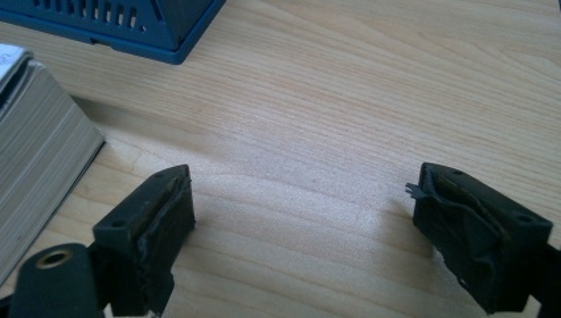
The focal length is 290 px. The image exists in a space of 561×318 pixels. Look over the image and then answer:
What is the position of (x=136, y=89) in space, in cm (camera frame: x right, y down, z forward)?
(-6.7, -3.2, 13.4)

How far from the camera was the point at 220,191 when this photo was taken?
11.1cm

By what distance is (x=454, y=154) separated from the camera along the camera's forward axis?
0.122 meters

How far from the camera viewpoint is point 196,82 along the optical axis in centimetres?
13.7

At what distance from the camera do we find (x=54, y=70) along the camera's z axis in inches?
5.42

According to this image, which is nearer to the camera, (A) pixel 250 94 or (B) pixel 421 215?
(B) pixel 421 215

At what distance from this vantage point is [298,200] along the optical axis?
11.0 cm

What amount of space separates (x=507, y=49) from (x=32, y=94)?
0.698ft

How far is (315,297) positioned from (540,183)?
0.103 meters

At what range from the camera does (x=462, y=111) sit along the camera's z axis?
0.132 meters

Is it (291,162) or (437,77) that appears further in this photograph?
(437,77)

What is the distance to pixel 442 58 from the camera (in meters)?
0.149

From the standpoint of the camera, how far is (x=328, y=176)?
115 mm

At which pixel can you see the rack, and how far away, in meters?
(134,27), 0.132 meters

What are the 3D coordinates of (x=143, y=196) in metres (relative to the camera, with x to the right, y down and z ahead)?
(-0.033, 0.009, 0.068)

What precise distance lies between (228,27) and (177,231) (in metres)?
0.121

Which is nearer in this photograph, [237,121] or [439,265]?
[439,265]
